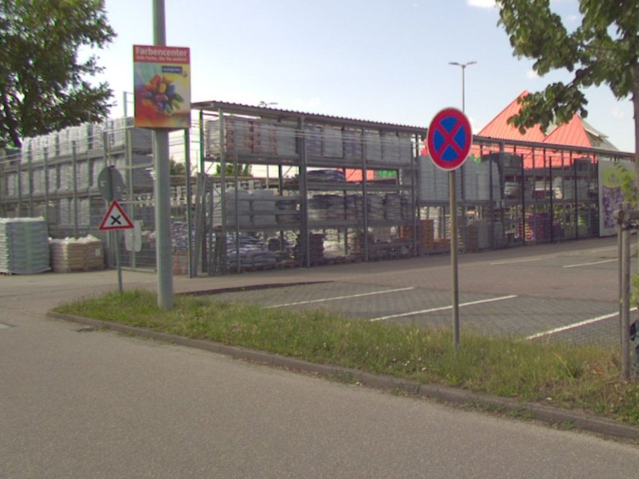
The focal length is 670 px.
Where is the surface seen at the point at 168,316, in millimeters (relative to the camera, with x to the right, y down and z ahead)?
(-2069, 1030, 9758)

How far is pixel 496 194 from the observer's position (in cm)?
2783

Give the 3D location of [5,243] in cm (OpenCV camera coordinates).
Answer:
(-910, 10, 2114)

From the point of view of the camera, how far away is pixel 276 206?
20.3 m

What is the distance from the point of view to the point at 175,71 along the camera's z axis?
1048 centimetres

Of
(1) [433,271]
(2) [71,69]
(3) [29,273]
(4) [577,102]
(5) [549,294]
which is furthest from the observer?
(2) [71,69]

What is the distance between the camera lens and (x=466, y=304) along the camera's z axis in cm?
1115

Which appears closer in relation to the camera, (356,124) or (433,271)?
(433,271)

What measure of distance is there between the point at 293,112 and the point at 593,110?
15643 millimetres

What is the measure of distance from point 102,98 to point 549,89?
201 ft

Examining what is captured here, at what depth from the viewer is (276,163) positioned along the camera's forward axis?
20.2 m

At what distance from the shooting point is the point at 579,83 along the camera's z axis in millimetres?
5407

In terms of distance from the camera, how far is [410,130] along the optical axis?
24.2 m

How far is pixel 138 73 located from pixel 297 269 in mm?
11011

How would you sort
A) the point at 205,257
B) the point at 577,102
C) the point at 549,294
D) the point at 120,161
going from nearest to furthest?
the point at 577,102
the point at 549,294
the point at 205,257
the point at 120,161

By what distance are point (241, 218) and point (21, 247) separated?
6930 mm

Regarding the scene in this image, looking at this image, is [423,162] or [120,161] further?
[423,162]

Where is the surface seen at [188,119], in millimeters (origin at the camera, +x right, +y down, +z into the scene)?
(-1959, -1784, 10485)

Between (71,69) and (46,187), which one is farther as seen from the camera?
(71,69)

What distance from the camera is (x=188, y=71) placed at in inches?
413

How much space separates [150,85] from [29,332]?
3.84m

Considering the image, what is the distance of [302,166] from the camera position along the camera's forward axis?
68.2ft

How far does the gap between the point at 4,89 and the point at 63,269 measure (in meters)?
43.4
